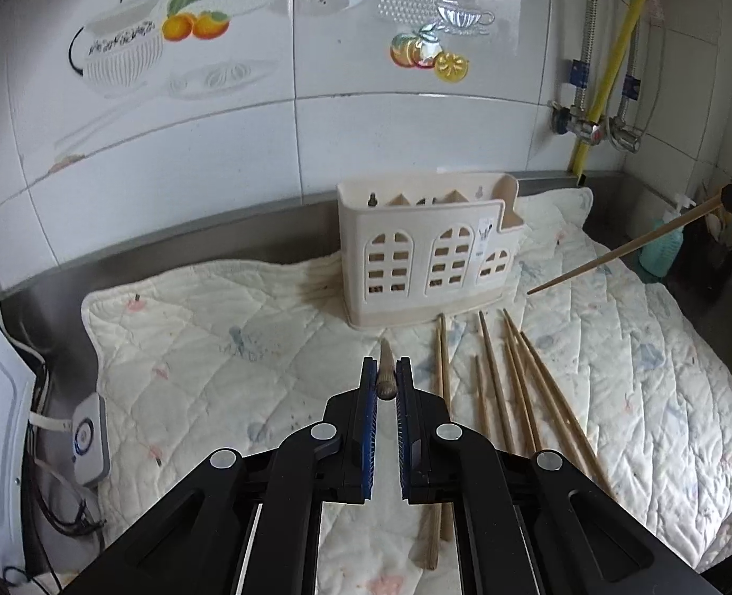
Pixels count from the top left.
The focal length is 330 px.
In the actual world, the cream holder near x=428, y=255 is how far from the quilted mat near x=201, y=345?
25.8 cm
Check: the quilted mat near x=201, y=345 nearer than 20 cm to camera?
no
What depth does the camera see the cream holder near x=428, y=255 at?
29.5 cm
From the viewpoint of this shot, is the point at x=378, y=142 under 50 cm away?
yes
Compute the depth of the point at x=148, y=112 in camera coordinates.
22.1 cm
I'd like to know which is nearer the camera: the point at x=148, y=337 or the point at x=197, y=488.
the point at x=197, y=488
